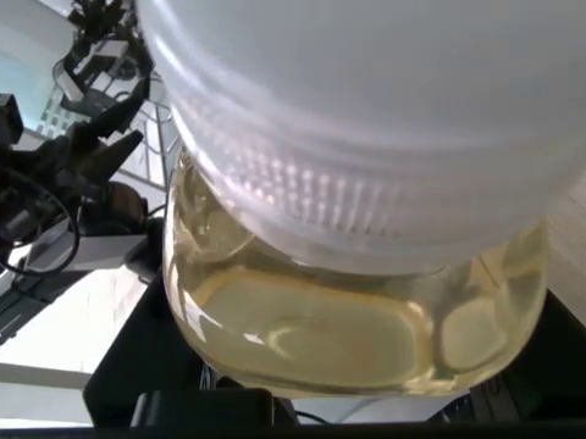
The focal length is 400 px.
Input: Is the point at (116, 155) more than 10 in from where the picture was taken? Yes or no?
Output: yes
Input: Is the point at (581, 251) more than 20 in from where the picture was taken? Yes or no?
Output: no
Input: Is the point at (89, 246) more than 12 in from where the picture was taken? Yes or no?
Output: yes
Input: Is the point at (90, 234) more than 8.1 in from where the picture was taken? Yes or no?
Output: yes
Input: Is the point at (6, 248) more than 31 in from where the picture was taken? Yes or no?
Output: no
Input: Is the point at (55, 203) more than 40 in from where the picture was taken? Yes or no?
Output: no
